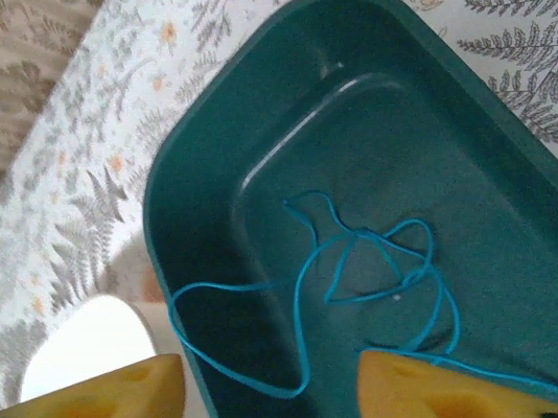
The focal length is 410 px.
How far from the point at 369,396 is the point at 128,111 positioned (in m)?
0.324

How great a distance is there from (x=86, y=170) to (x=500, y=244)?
344 millimetres

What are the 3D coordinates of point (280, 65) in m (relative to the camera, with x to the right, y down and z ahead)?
(0.001, -0.069, 0.198)

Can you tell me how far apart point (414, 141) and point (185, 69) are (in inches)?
7.45

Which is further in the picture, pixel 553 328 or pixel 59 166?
pixel 59 166

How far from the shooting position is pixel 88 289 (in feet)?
1.168

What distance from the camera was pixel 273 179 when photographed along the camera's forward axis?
0.805ft

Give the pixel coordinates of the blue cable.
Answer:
(348, 271)

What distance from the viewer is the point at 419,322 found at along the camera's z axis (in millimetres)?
191

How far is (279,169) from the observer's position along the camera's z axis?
0.243 meters

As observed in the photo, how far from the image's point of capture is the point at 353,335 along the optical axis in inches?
8.22

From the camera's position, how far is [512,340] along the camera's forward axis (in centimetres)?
17.0

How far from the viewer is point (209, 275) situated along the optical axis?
0.225 meters

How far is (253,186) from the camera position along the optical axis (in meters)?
0.253

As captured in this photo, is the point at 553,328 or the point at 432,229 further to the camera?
the point at 432,229

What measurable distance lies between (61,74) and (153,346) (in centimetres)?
35.8

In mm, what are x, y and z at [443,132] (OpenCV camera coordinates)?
(77, -36, 193)

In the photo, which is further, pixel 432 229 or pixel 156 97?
pixel 156 97
